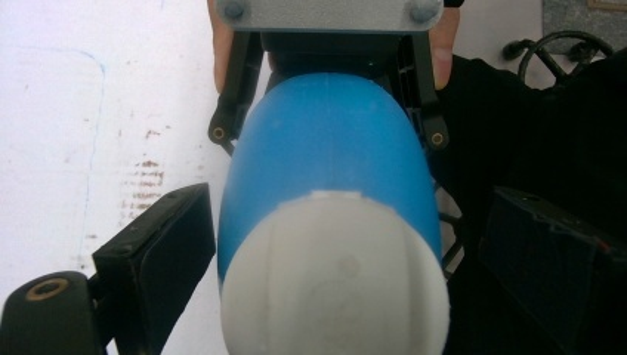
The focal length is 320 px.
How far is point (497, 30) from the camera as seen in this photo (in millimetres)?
1055

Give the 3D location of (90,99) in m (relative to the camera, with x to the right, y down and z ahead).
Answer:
(-0.242, -0.085, 0.347)

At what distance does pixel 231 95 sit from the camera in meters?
0.128

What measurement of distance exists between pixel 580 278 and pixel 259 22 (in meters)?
0.093

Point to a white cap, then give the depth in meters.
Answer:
(333, 281), 0.050 meters

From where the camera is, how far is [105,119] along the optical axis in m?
0.345

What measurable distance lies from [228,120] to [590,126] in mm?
401

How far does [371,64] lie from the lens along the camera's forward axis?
11.3 centimetres

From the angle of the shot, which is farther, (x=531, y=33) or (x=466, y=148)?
(x=531, y=33)

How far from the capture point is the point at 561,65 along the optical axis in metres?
1.040

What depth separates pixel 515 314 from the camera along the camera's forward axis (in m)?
0.405

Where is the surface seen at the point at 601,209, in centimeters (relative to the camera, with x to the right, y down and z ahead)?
(28.1, 3.1, 30.9)

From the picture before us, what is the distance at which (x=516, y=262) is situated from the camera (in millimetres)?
92

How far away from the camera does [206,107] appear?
1.147ft

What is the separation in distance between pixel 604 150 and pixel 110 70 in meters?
0.533

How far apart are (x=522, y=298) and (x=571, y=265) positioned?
20 mm

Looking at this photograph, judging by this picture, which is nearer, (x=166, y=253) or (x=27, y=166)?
(x=166, y=253)

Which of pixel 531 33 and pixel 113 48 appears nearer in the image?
pixel 113 48
